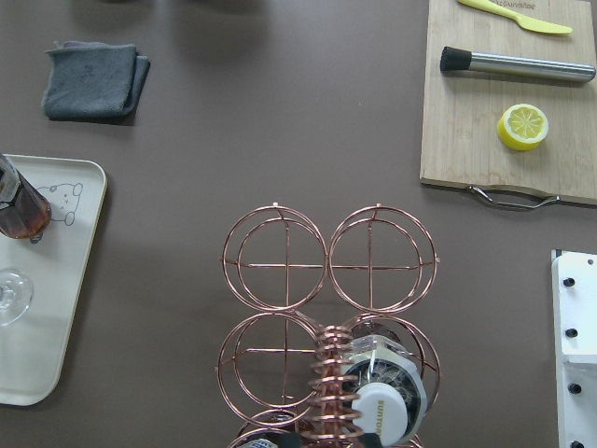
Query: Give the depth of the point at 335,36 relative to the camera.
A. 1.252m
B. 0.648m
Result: B.
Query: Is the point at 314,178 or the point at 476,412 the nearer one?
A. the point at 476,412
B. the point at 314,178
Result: A.
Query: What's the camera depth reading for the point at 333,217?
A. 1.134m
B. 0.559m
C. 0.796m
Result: B.
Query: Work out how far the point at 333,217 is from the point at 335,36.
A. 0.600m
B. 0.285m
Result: B.
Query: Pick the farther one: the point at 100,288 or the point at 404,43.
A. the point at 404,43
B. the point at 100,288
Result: A.
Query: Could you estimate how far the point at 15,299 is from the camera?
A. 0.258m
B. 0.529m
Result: B.
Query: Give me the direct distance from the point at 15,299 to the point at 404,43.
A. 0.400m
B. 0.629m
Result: B.
